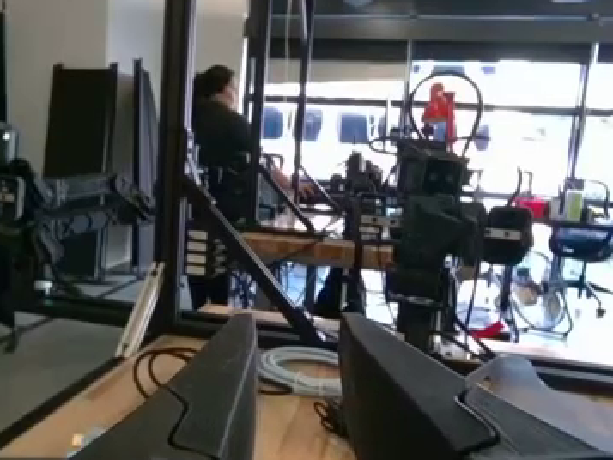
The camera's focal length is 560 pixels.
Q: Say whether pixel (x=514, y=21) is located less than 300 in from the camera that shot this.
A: Yes.
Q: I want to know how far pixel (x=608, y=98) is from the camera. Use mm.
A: About 4572 mm.
